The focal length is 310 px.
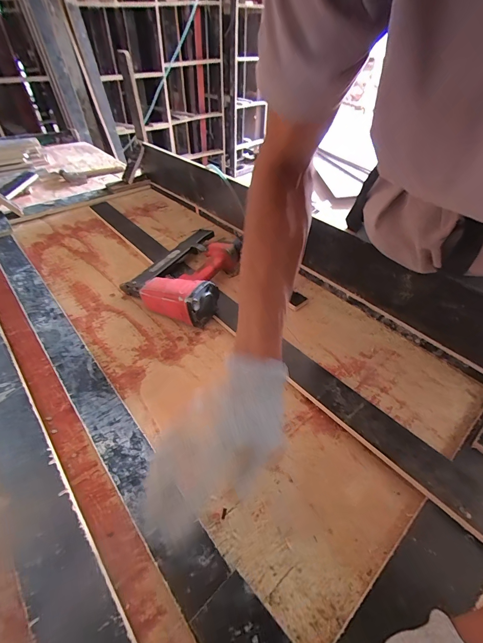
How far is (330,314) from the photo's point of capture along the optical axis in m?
0.68

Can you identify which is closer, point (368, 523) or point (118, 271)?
point (368, 523)

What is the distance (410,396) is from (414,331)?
0.477 feet

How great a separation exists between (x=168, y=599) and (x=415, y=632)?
24.2 cm

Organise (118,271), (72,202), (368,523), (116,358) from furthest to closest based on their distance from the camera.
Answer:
(72,202) → (118,271) → (116,358) → (368,523)

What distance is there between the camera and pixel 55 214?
0.99 m

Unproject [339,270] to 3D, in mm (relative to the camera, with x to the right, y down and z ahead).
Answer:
(215, -113, 691)

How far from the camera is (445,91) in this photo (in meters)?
0.19

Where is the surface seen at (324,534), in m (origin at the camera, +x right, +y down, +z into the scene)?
(0.101, 0.258, 0.382)

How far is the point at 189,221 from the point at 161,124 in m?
1.89

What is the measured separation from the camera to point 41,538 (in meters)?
0.36

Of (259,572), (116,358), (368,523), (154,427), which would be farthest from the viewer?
(116,358)

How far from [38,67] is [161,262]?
1262 millimetres

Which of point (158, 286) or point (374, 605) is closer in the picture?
point (374, 605)

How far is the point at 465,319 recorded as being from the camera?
0.53 m

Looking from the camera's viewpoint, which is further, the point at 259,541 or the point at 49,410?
the point at 49,410

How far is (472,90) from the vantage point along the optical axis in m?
0.18

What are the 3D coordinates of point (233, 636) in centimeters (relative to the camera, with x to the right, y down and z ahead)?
(-0.8, 29.8, 29.7)

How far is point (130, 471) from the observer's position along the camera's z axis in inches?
16.26

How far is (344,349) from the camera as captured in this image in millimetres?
606

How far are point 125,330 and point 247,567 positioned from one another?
0.45m

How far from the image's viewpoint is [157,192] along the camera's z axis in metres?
1.17

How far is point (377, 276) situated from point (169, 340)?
0.43 meters
